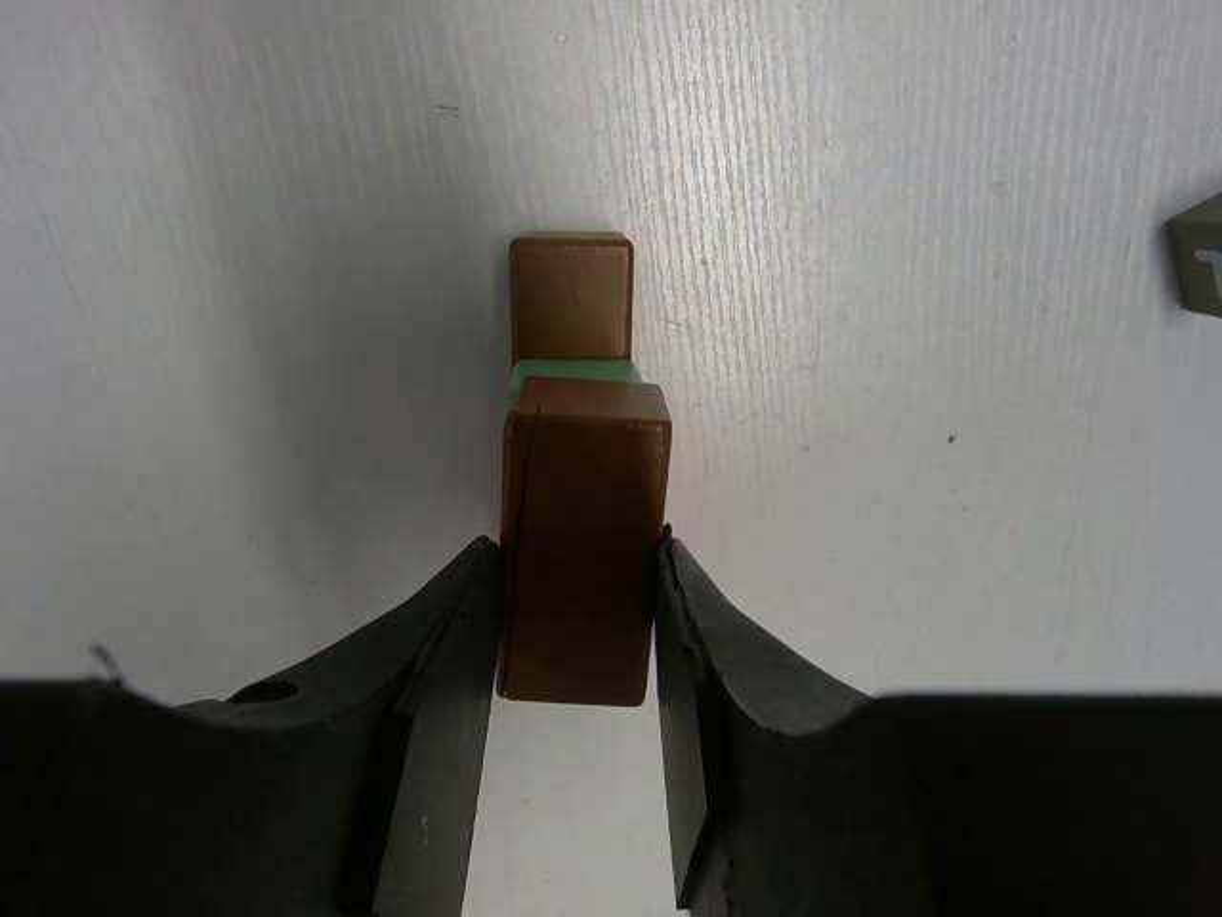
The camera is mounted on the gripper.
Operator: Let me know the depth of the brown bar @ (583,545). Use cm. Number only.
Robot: 13.6
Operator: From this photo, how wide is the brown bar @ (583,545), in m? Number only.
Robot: 0.027
